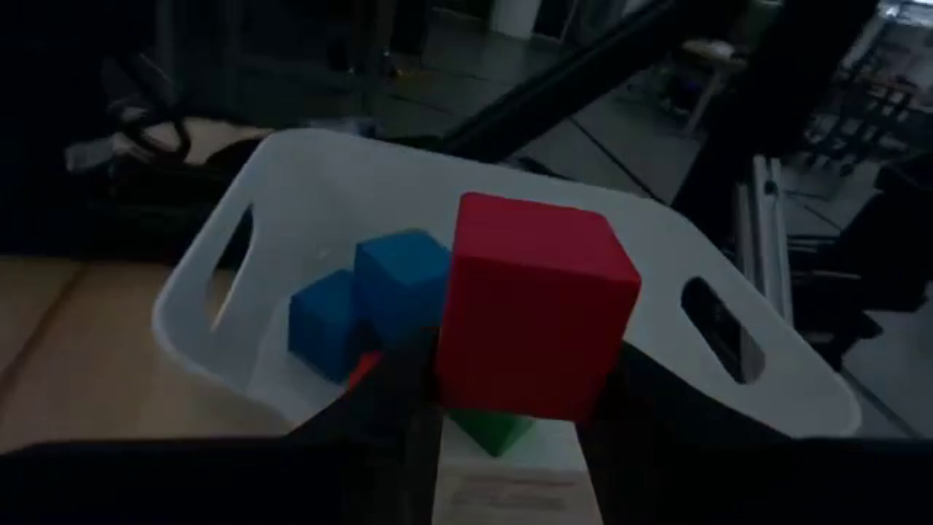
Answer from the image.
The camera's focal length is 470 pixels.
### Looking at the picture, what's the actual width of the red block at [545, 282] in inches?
1.1 inches

